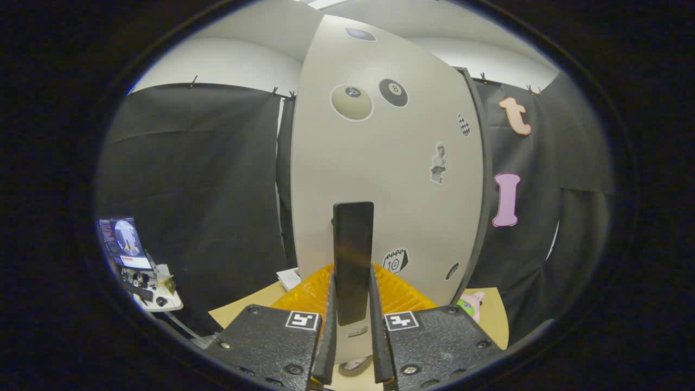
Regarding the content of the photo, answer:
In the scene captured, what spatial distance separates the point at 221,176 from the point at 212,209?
226 millimetres

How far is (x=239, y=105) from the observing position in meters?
0.791

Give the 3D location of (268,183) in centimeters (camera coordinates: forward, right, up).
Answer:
(107.3, -56.2, 11.0)

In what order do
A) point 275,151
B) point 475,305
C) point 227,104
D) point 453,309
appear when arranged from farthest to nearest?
1. point 275,151
2. point 227,104
3. point 475,305
4. point 453,309

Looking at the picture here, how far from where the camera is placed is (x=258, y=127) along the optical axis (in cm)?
95.0

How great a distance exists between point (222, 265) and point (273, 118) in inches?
47.18

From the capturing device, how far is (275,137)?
106.8cm

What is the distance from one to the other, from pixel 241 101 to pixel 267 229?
1032 mm

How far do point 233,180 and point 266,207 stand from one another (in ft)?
1.037

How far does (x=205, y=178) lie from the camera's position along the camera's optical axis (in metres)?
0.723

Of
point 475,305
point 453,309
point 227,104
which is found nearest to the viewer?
point 453,309

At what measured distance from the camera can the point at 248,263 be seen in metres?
0.941

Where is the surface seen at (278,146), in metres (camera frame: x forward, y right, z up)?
(1.099, -0.520, 0.412)

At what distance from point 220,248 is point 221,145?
71.5 centimetres

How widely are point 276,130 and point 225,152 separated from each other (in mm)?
415

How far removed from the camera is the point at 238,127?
0.835 m

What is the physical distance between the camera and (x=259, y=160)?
1005 millimetres

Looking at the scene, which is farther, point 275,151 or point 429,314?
point 275,151

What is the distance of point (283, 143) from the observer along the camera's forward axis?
1.083 meters

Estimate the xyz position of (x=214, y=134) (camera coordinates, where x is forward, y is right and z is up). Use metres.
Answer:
(0.716, -0.818, 0.425)

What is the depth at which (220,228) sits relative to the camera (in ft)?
2.650

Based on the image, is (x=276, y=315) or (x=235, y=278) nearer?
(x=276, y=315)

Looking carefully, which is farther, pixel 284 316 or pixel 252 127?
pixel 252 127
